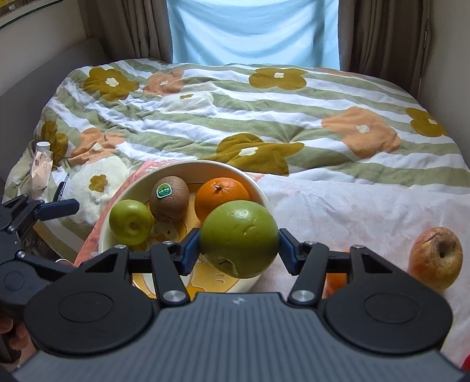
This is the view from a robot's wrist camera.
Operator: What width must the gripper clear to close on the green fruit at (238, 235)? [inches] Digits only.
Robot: 1.8
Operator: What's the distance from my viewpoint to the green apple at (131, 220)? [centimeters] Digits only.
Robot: 21.4
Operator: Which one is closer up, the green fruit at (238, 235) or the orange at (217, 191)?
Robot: green fruit
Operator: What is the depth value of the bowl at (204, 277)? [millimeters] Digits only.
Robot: 209
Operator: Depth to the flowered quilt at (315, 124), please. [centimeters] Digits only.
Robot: 69.3
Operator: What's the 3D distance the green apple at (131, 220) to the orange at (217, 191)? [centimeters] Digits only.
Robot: 10.0
